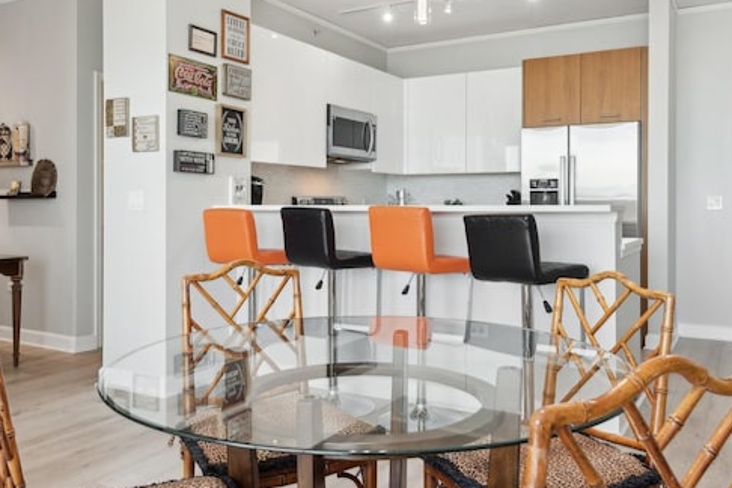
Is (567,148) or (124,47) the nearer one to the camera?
(124,47)

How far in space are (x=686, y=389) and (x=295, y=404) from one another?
125 inches

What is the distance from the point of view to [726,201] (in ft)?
17.3

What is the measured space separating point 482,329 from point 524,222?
729mm

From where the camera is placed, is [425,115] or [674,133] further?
[425,115]

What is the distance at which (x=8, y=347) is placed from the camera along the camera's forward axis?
504 centimetres

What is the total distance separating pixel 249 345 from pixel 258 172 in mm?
3266

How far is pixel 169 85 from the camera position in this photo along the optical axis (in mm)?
3718

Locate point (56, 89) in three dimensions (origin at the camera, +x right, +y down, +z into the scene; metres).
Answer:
(-2.27, -1.13, 4.89)

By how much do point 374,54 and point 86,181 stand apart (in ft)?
10.1

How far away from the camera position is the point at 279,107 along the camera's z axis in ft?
15.5

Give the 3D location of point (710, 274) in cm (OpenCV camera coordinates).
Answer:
(273, 24, 536)

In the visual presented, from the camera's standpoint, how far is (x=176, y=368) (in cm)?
182

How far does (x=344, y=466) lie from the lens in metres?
1.82

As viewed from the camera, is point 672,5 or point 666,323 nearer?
point 666,323

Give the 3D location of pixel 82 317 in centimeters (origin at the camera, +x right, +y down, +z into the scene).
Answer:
(-206, 53, 490)

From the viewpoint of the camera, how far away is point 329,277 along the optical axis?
12.3ft

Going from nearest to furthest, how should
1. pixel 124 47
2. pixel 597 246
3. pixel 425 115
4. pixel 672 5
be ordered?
1. pixel 597 246
2. pixel 124 47
3. pixel 672 5
4. pixel 425 115

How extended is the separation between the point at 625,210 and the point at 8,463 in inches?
187

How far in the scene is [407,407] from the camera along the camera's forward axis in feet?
4.94

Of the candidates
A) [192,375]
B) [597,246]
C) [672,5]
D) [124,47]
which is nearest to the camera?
[192,375]

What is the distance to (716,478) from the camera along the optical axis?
2.63 m

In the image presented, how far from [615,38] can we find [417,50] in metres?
1.90
